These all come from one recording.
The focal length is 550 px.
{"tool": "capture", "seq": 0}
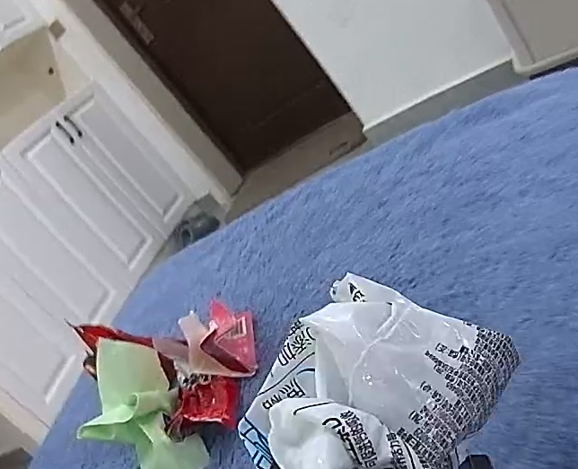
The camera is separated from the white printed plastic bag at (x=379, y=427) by 0.3 feet.
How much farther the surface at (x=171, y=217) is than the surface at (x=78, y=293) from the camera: 1.9 feet.
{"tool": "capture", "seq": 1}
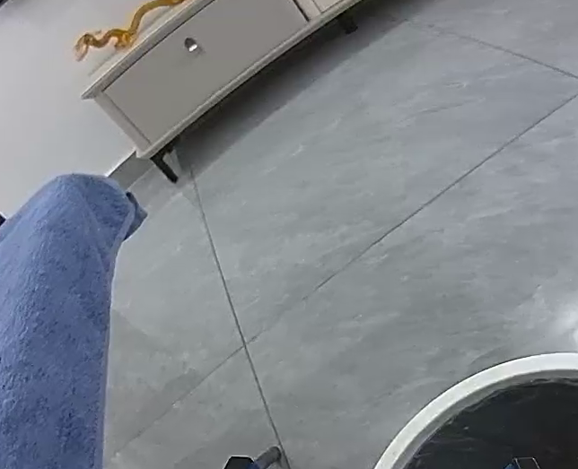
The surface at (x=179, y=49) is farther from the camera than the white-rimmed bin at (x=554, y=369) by 4.0 feet.
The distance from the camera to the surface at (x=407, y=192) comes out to 3.2 feet.
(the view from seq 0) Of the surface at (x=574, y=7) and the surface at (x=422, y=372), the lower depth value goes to the surface at (x=422, y=372).
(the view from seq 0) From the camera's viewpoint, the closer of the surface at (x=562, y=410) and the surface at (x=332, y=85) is the surface at (x=562, y=410).
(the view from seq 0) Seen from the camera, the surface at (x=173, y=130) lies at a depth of 8.9 feet.
